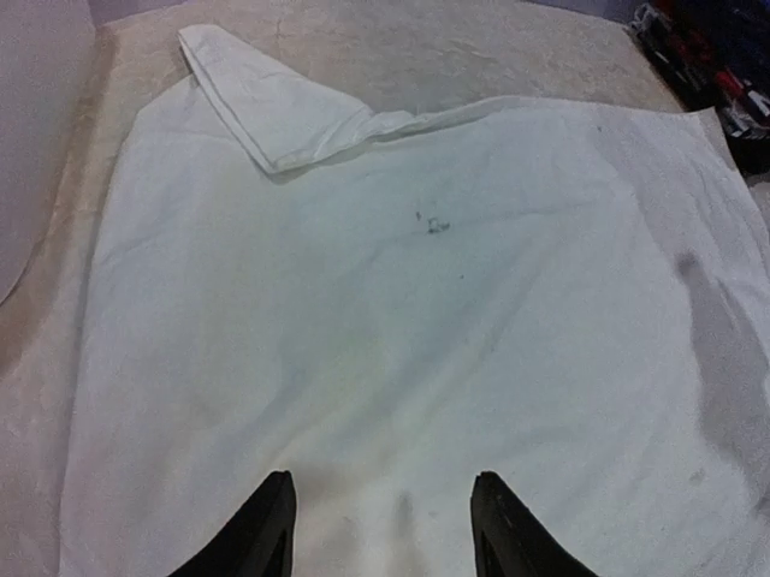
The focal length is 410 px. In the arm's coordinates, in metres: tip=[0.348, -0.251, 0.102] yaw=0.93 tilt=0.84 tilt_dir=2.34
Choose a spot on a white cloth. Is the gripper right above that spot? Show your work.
White cloth: pixel (386, 307)
Spot straight below the gripper: (347, 469)
Error right in the picture ≈ 0.019 m
Error up in the picture ≈ 0.084 m
Picture right, in the arm's axes = (cos(yaw), sin(yaw)) = (cos(0.93), sin(0.93)) = (0.598, 0.802)
Picture up, in the arm's axes = (-sin(yaw), cos(yaw)) = (-0.802, 0.598)
Move = error right · picture right + error up · picture up = 0.019 · (0.598, 0.802) + 0.084 · (-0.802, 0.598) = (-0.056, 0.065) m
Target = tip + move = (0.348, -0.251) + (-0.056, 0.065) = (0.292, -0.186) m
Distance to move = √((-0.056)² + 0.065²) = 0.086 m
Lined up (within 0.02 m)? 0.086 ≥ 0.02, so no
